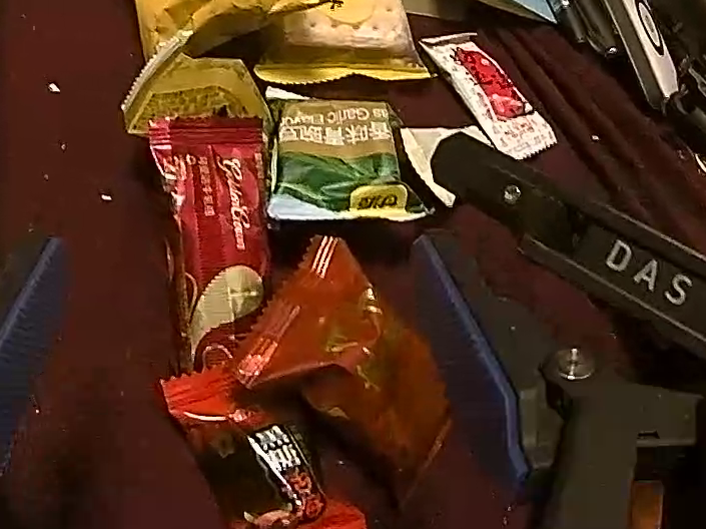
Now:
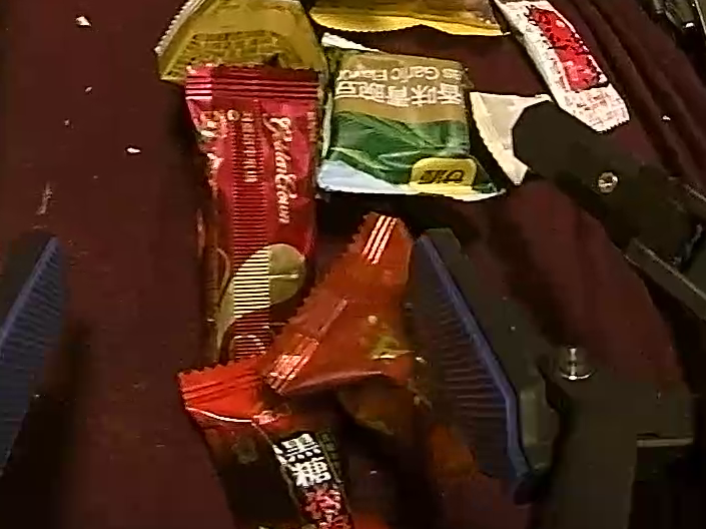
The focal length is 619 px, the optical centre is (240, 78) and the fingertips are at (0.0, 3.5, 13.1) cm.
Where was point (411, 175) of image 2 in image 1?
[349, 203]
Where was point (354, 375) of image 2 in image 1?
[309, 367]
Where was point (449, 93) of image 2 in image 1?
[379, 130]
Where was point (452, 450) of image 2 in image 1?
[402, 428]
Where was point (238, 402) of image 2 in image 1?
[215, 403]
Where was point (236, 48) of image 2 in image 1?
[190, 103]
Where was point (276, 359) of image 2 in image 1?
[243, 360]
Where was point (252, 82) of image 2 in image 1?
[206, 131]
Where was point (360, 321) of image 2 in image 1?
[312, 322]
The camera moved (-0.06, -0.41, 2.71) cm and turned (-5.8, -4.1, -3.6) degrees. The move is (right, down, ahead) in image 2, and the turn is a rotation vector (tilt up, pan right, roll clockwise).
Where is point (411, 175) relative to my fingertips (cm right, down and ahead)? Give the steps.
Match in image 1: (349, 203)
Lens distortion: small
Without the rotation = (349, 203) rotated by (5.8, 4.1, 3.6) degrees = (387, 148)
Parallax in y = 148 - 175 = -27 px
Pixels from centre = 148 - 78 = 70 px
Depth = (focal length * move down - pixels from centre * move ahead) / parallax = (619 * (-0.41) - 70 * 2.71) / (-27) = (-253.79 - 189.7) / (-27) = -443.49 / (-27) = 16.4 cm
Right of the camera ~ 4.7 cm
Down from the camera ~ 2.7 cm
From the fingertips = (right, down, depth) - fingertips = (4.7, 2.7, 16.4) - (0.0, 3.5, 13.1) = (4.7, -0.8, 3.3) cm
Would closing now pinch that exact spot? no
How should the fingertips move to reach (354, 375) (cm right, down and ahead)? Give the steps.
Match in image 1: (309, 367)
Lens distortion: large, but it mostly cancels out here
Without the rotation = (309, 367) rotated by (5.8, 4.1, 3.6) degrees = (335, 301)
Parallax in y = 301 - 375 = -74 px
Pixels from centre = 301 - 78 = 223 px
Depth = (focal length * move down - pixels from centre * move ahead) / parallax = (619 * (-0.41) - 223 * 2.71) / (-74) = (-253.79 - 604.33) / (-74) = -858.12 / (-74) = 11.6 cm
Right of the camera ~ 2.4 cm
Down from the camera ~ 6.1 cm
From the fingertips = (right, down, depth) - fingertips = (2.4, 6.1, 11.6) - (0.0, 3.5, 13.1) = (2.4, 2.6, -1.5) cm
Would closing now pinch that exact spot? no
